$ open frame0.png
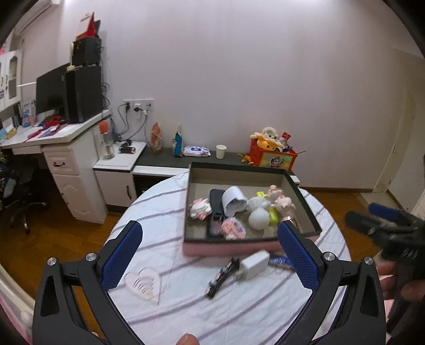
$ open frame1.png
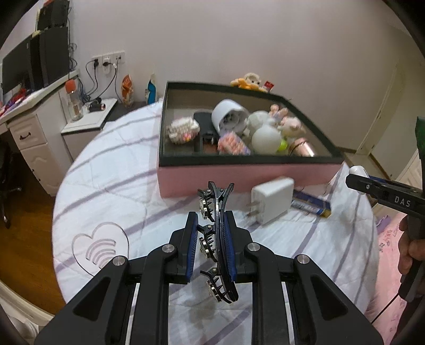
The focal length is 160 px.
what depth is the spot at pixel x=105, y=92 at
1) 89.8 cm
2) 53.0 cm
1

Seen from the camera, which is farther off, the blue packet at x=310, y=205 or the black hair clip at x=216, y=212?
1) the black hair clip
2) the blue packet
2

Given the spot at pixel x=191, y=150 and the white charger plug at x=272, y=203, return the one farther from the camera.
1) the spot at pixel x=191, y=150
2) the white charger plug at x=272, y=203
1

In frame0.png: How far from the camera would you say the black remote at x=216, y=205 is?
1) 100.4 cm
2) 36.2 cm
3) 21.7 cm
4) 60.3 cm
2

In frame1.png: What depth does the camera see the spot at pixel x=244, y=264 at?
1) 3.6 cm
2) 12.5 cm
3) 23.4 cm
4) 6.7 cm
4

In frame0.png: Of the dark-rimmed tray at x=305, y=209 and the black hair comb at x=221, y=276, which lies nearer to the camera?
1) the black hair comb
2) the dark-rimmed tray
1

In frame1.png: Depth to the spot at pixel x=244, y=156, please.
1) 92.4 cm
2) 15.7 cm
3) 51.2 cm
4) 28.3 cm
2

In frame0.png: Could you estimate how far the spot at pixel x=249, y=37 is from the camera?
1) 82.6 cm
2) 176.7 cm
1

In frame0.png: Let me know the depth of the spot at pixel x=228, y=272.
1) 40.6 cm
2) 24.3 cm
2

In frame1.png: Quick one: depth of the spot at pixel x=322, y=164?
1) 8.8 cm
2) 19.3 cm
2

